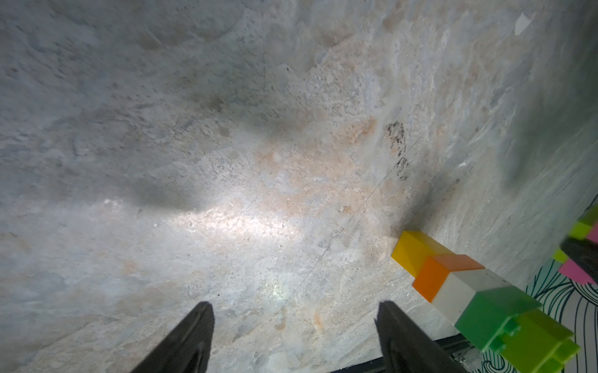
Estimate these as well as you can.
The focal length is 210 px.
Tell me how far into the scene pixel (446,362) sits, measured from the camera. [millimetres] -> 62 millimetres
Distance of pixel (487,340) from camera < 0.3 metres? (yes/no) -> yes
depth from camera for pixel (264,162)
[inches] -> 5.2 inches
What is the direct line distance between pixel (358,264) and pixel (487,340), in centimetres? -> 10.0 centimetres
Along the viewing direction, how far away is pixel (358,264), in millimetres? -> 211 millimetres
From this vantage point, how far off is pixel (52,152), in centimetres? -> 9.2 centimetres
